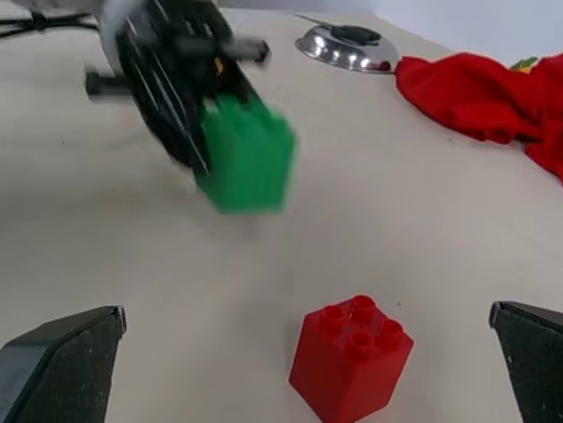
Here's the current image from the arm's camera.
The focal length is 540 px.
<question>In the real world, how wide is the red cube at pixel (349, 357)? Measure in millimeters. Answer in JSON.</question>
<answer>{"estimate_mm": 49}</answer>
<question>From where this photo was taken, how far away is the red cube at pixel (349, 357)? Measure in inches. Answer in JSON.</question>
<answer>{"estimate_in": 7.7}</answer>
